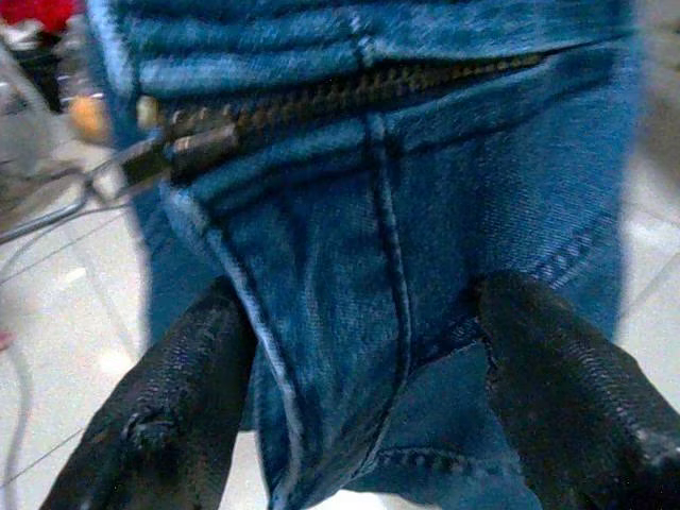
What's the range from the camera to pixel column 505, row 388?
About 8.8 cm
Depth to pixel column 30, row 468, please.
About 80.3 cm
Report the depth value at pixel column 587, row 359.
About 6.5 cm
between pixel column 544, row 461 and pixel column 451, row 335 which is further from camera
Pixel column 451, row 335
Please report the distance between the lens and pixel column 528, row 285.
About 8.9 cm
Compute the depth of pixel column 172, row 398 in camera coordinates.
About 6.1 cm
